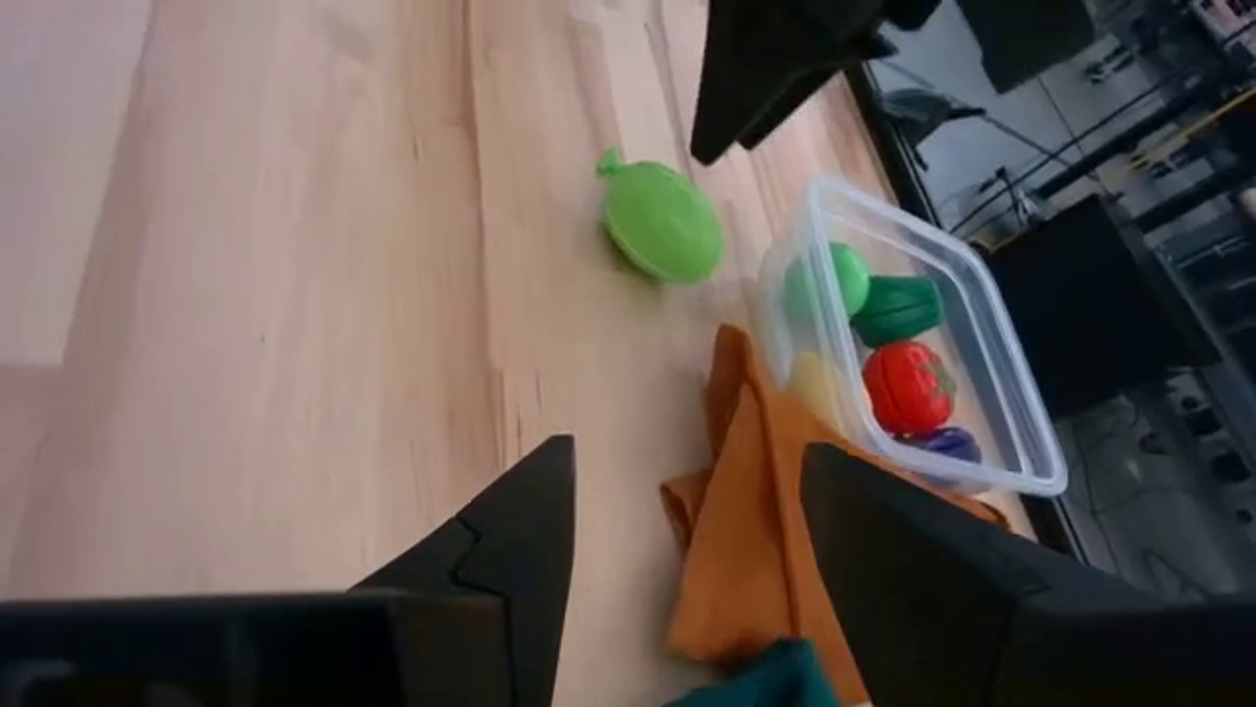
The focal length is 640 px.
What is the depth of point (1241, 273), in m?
2.356
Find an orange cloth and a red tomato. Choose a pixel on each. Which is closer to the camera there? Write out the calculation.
Orange cloth: pixel (752, 599), depth ≈ 24.9 cm
Red tomato: pixel (909, 383), depth ≈ 35.7 cm
Comparison: 24.9 < 35.7
Closer to the camera: orange cloth
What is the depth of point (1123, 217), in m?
2.118
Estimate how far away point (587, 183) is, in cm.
35.6
